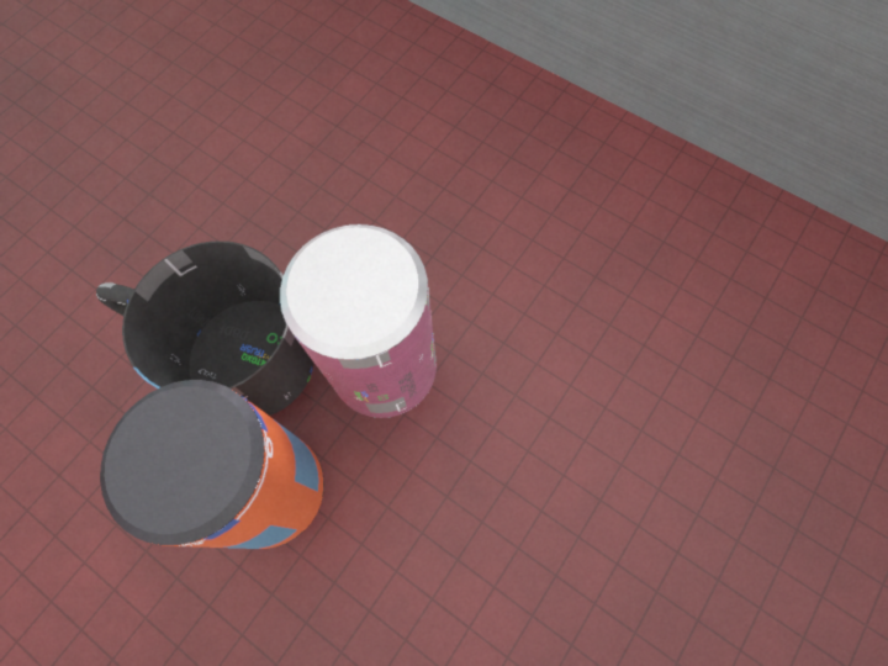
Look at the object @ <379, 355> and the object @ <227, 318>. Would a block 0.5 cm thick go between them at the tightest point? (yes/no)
Yes.
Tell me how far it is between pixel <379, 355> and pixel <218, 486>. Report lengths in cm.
8.2
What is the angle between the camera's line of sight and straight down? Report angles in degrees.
21
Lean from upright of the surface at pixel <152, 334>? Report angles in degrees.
2
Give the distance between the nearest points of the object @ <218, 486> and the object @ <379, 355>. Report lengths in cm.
3.3
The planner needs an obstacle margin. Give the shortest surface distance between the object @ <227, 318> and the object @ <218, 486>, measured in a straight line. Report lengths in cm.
0.6
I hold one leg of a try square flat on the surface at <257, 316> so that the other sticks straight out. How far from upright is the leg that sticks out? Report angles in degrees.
0
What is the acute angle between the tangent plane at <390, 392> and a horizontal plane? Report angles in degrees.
90
